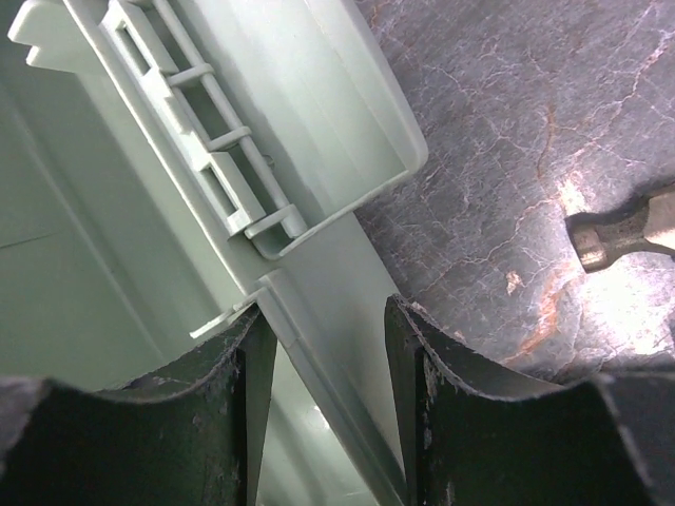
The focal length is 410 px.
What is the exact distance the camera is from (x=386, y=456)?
0.131 meters

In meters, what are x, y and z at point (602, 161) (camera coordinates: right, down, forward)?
(0.107, -0.037, 0.163)

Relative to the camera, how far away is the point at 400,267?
211mm

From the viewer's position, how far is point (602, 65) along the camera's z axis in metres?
0.155

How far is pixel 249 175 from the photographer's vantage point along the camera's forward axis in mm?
126

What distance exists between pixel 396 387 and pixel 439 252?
9.8 centimetres

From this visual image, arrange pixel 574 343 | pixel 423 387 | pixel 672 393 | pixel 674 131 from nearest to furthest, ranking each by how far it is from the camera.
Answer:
pixel 672 393 < pixel 423 387 < pixel 674 131 < pixel 574 343

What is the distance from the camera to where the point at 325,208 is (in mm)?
131

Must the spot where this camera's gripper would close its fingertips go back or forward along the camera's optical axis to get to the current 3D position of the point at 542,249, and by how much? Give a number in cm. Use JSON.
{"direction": "forward", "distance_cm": 3.2}

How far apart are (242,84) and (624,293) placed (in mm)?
173

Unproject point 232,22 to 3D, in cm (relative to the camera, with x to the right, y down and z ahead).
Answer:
(-3.1, -7.0, 12.4)

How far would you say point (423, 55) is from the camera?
17.9cm

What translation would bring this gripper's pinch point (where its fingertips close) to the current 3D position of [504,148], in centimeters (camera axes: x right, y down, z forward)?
(7.5, -6.3, 2.7)

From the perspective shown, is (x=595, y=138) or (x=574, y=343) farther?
(x=574, y=343)

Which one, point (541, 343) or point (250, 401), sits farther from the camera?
point (541, 343)

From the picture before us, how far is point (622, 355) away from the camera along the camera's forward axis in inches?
7.08

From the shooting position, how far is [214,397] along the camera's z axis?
6.7cm

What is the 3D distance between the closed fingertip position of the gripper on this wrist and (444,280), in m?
0.078

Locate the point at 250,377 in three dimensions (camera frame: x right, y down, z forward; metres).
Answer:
(-0.020, 0.028, 0.095)

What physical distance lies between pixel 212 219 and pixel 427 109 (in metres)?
0.115

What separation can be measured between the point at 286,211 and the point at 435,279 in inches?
4.18

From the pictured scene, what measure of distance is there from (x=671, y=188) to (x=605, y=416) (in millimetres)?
160

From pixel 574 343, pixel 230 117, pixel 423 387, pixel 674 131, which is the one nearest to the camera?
pixel 423 387

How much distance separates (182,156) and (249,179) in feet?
0.066

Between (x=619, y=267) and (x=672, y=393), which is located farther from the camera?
(x=619, y=267)

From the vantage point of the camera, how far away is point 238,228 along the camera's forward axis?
0.119 metres

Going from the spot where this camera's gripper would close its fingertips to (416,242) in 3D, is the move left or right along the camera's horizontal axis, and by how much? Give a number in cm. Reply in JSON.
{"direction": "right", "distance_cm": 4.2}
